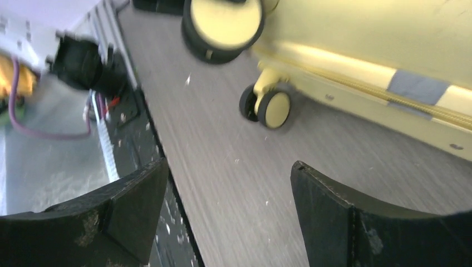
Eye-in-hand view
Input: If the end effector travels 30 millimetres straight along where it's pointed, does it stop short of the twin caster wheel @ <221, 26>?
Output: yes
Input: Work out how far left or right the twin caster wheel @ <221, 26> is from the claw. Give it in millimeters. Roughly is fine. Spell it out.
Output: four millimetres left
